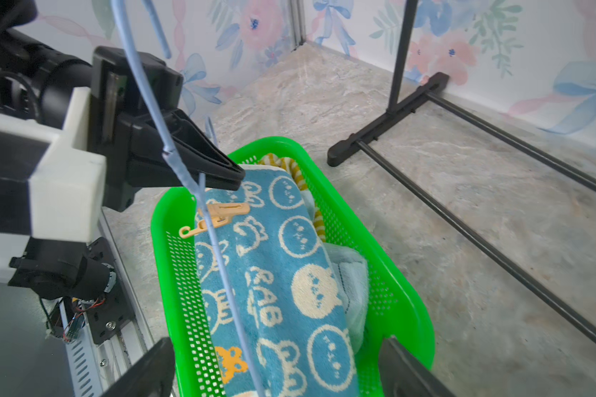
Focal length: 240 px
Query: How far from the camera would you say the green perforated plastic basket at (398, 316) is in centimeters? A rough figure will do. Just the number.
Result: 27
Query: How far from the camera would you say the clothespin at (222, 211) is in centimeters? A rough figure will do. Just the number.
Result: 26
Query: The clothespin at (222, 211), left of the hand or right of it?
Result: left
